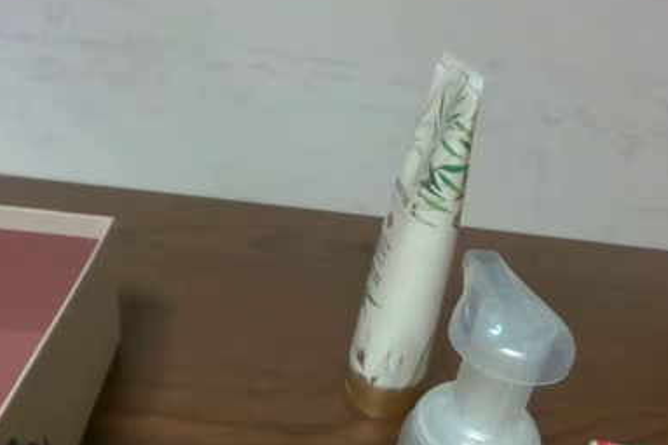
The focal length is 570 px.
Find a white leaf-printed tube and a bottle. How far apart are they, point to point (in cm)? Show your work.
White leaf-printed tube: pixel (391, 346), depth ≈ 32.7 cm
Bottle: pixel (468, 444), depth ≈ 16.6 cm
Offset in the image plane ≈ 1.2 cm
Depth offset = 32.7 − 16.6 = 16.1 cm
Total distance = √(offset in the image plane² + depth offset²) = √(1.2² + 16.1²) = 16.1 cm
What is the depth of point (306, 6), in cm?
51.4
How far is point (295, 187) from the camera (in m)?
0.608
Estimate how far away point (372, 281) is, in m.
0.326
